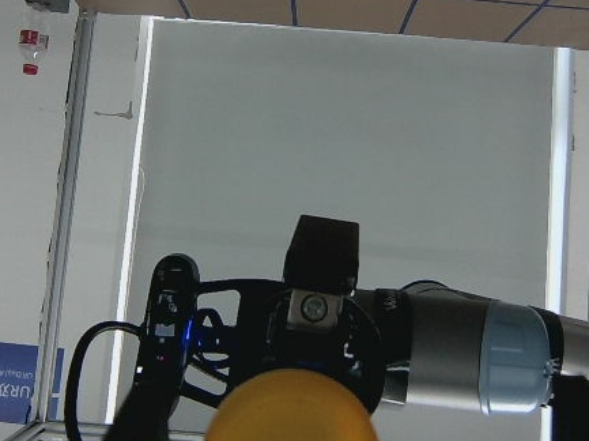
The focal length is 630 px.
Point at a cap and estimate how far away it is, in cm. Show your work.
Pixel: (289, 432)
Endpoints: (208, 430), (373, 430)
Size in pixels = 373 − 208 = 165 px
Actual size ≈ 7.3 cm
Distance = focal length × actual size ÷ size in pixels = 630 × 7.3 ÷ 165 = 27.9 cm
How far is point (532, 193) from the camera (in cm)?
243.6
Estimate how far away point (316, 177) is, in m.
2.457
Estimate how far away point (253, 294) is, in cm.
37.7
